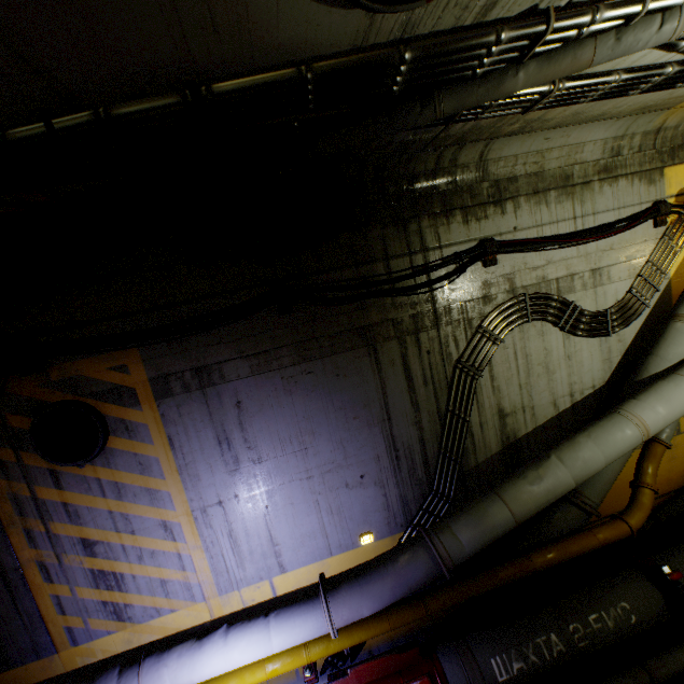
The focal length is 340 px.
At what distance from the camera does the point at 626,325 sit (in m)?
5.50

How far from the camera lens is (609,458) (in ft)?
14.1

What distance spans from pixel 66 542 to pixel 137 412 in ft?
6.24

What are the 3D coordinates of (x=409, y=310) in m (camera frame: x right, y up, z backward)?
(0.96, 0.44, -4.87)

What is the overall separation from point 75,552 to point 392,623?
409 centimetres

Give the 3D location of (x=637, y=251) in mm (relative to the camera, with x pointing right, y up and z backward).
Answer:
(4674, 1434, -5465)

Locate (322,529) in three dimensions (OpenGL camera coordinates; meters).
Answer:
(-0.28, -2.73, -5.02)

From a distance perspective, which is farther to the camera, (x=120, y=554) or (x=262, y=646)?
(x=120, y=554)

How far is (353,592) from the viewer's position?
12.9 feet

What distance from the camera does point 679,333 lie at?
5.02m

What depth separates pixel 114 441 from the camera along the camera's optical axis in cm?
433

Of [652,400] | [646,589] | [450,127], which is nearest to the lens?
[450,127]

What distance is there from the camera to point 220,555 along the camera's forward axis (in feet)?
15.7

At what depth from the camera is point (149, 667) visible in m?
3.61

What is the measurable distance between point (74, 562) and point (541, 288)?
24.5 feet

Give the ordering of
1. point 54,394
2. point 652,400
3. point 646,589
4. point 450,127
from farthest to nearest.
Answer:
point 646,589, point 652,400, point 54,394, point 450,127

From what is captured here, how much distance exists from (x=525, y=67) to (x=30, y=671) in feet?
27.6

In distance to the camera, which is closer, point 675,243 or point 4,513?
point 4,513

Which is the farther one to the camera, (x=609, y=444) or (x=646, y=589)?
(x=646, y=589)

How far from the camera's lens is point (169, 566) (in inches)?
183

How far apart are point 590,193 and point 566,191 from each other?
17.1 inches

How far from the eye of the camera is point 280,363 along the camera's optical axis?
4.61 meters

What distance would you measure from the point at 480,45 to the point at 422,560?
15.7 feet
